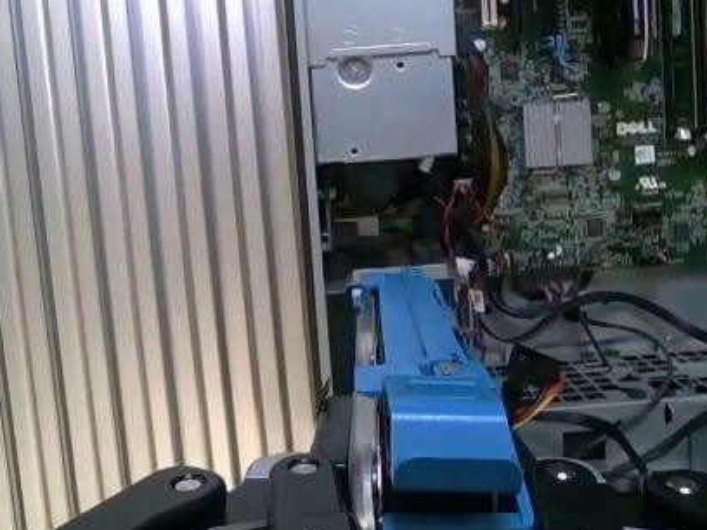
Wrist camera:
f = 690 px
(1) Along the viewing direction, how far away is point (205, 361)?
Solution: Roughly 495mm.
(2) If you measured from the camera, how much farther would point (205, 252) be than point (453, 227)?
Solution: 99mm.
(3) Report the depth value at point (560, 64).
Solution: Its depth is about 442mm.
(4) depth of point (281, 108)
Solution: The camera is 472mm from point (281, 108).
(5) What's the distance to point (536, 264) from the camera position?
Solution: Around 463mm.
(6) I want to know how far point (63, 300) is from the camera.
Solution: 490mm.
